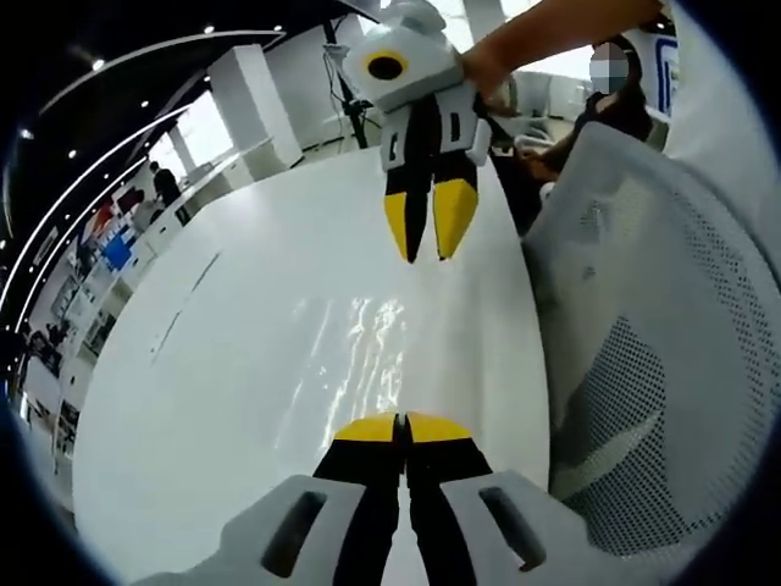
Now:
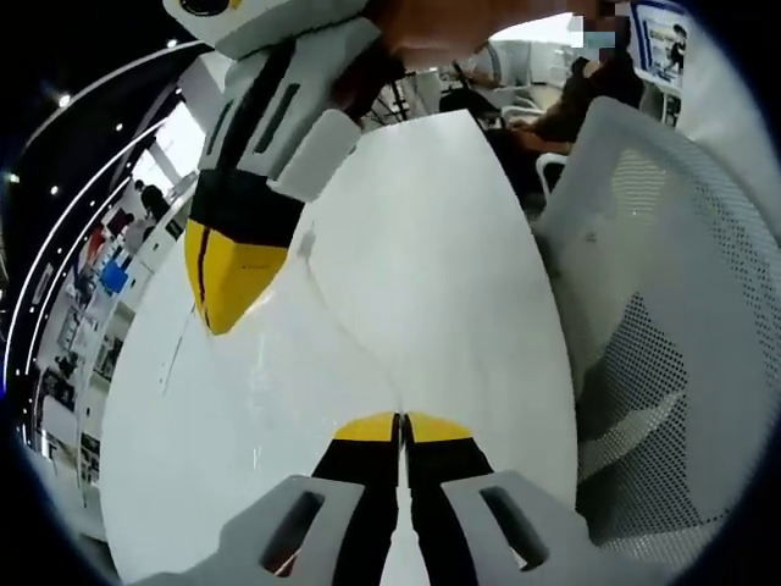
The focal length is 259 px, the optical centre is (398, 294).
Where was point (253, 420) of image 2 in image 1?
[241, 401]
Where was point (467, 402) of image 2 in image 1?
[450, 403]
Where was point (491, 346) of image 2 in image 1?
[477, 355]
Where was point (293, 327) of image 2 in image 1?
[292, 318]
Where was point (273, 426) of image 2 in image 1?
[261, 409]
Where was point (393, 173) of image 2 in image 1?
hidden
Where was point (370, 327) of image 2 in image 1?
[367, 327]
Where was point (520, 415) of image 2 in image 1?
[498, 420]
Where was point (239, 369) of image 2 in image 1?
[233, 351]
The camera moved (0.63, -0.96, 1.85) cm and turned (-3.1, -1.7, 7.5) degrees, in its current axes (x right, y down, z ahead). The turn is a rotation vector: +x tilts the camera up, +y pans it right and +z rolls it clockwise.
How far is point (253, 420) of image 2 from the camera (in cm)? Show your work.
Match in image 1: (241, 401)
Lens distortion: too large to triangulate
Depth ≈ 22.5 cm
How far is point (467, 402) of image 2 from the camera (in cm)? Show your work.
Match in image 1: (450, 403)
Lens distortion: too large to triangulate
Depth ≈ 17.2 cm
